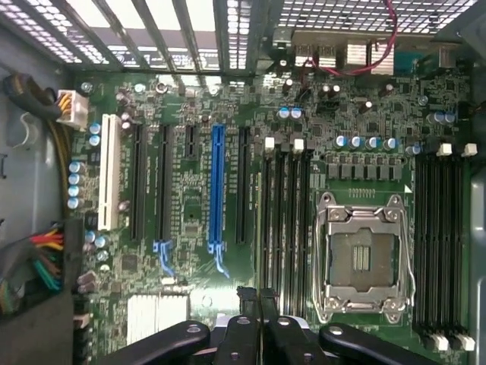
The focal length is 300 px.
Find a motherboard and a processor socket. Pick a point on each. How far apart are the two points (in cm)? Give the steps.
Motherboard: at (292, 185), depth ≈ 23.7 cm
Processor socket: at (361, 265), depth ≈ 23.6 cm
Offset across the image ≈ 8.4 cm
Depth offset = 23.7 - 23.6 = 0.1 cm
Distance = sqrt(offset across the image^2 + depth offset^2) = sqrt(8.4^2 + 0.1^2) = 8.4 cm
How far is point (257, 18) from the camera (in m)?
0.161
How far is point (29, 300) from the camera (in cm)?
18.2
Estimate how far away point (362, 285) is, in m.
0.235
